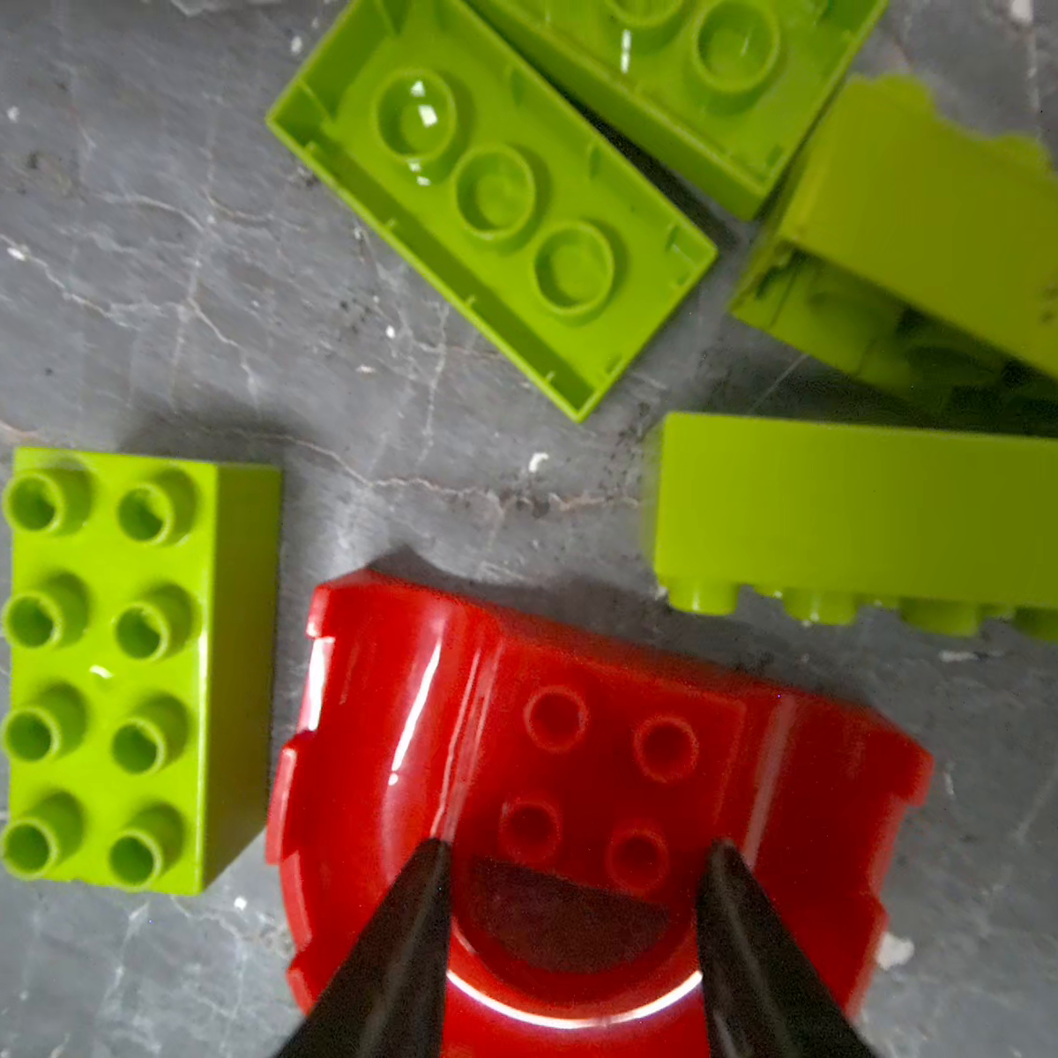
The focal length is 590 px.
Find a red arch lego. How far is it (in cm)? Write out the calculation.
Location: (592, 733)
Edge pixels: (276, 776), (879, 944)
Size in the image = √((879 − 276)² + (944 − 776)²) = 626 px
Physical size ≈ 9.4 cm
Depth = focal length × physical size / size in the image = 590 × 9.4 / 626 = 8.9 cm
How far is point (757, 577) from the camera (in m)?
0.074
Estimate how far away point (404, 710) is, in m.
0.095
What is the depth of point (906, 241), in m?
0.070
